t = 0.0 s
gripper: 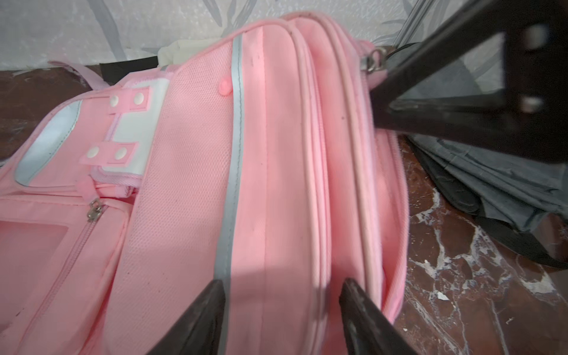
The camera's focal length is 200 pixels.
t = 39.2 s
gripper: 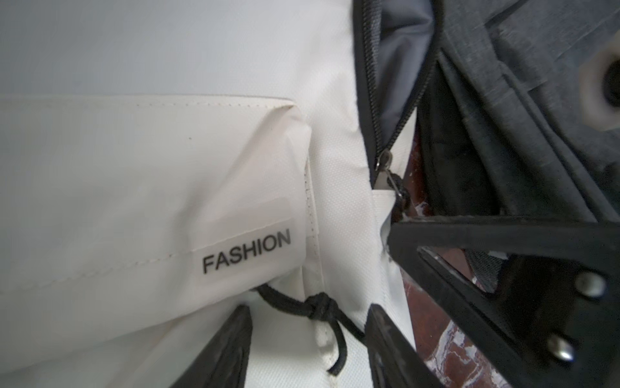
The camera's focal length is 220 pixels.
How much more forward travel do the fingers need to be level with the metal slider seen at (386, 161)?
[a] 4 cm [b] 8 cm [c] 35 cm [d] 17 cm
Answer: [a] 4 cm
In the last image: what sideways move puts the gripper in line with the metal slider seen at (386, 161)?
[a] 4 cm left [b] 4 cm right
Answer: [b] 4 cm right
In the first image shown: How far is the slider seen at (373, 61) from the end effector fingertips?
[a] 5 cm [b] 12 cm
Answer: [b] 12 cm
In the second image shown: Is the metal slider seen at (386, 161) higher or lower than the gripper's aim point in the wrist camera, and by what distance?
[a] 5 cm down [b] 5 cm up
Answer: [b] 5 cm up
